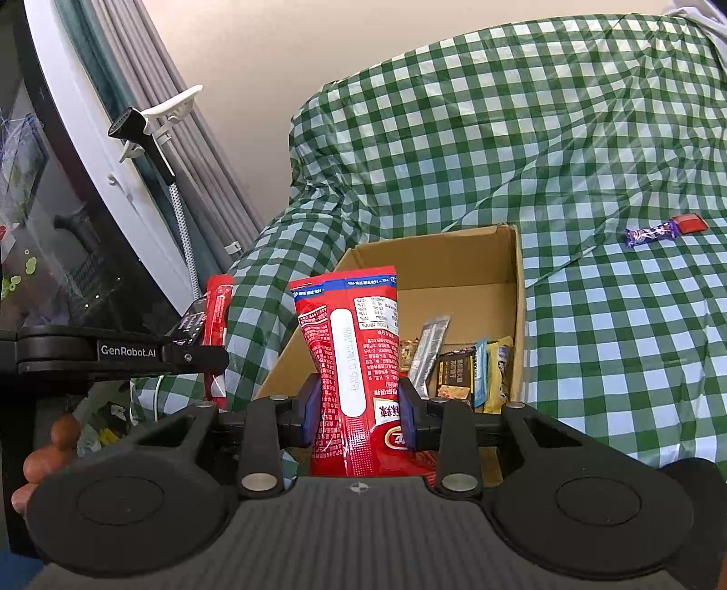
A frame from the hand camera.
Question: What's the straight distance from point x=89, y=286 over to point x=450, y=51? Give it in cm.
Answer: 166.2 cm

Question: Give the depth of point x=450, y=51 relative to the camera. Give it in cm.
Answer: 57.4 cm

Question: What's nearer the camera in this picture, point x=490, y=422 or point x=382, y=393?
Answer: Point x=490, y=422

Question: Point x=337, y=243 is it farther from camera than point x=241, y=352? Reply YES or NO.
Answer: YES

Question: How far into the scene is point x=411, y=38, counting from the camera? Give it in cm.
Answer: 66.4 cm

Question: what's the real distance point x=382, y=393 to point x=411, y=38
Give it in cm.
Answer: 89.6 cm

